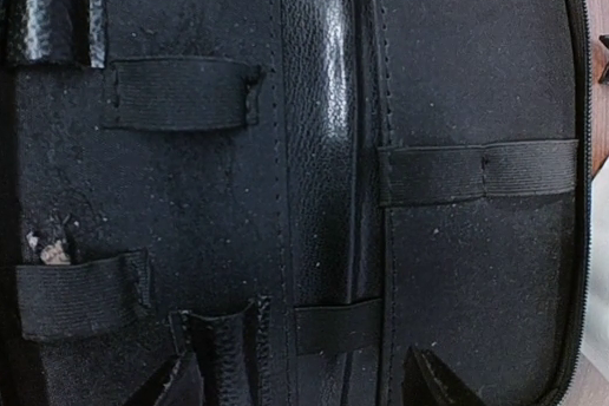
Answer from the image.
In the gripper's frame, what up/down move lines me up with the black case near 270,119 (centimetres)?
up: 5.3 centimetres
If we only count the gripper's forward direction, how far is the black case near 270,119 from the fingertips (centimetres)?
4.2 centimetres
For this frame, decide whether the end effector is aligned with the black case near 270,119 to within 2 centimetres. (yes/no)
no
